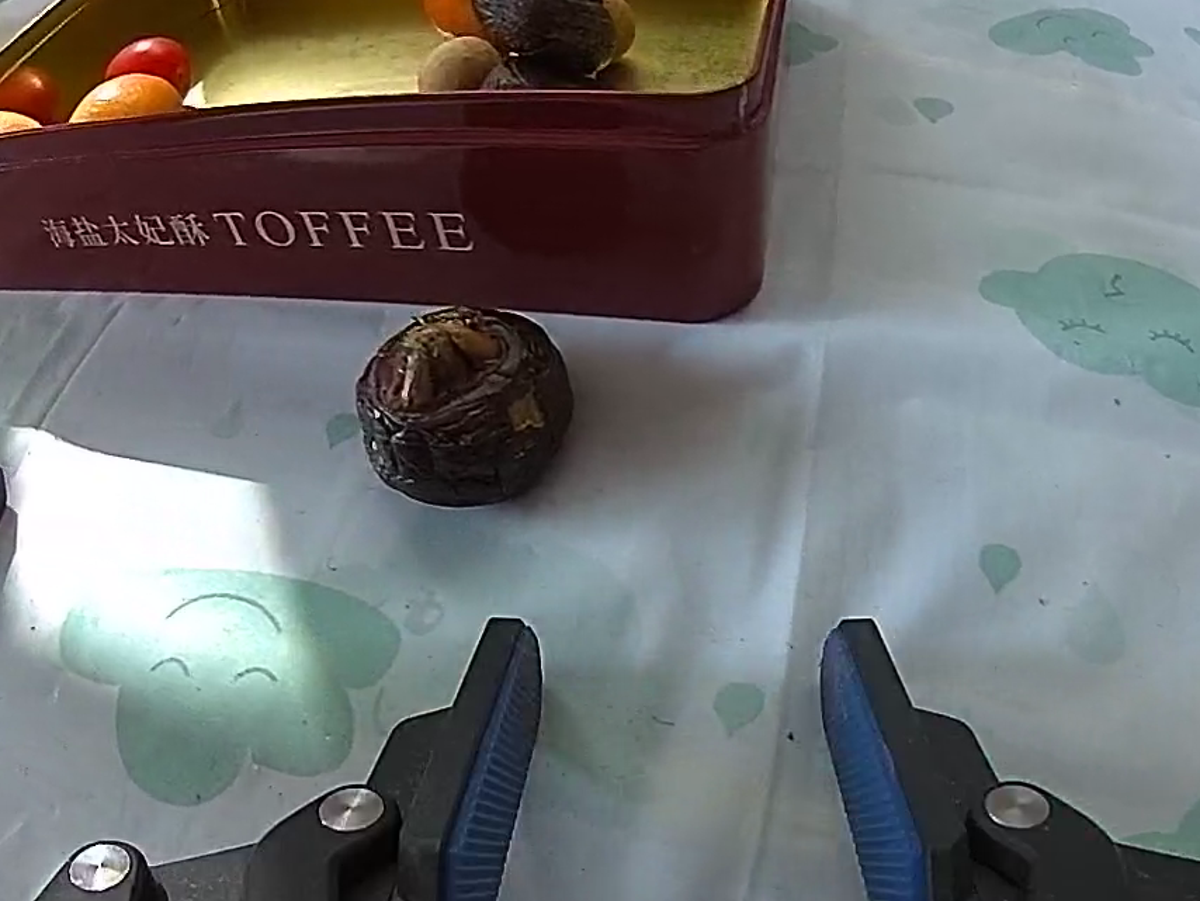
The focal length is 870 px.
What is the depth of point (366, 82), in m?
0.243
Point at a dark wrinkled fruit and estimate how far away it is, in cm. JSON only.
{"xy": [465, 404], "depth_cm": 13.5}
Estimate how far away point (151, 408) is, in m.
0.164
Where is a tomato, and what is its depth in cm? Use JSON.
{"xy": [153, 55], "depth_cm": 22.2}
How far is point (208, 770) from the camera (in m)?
0.117
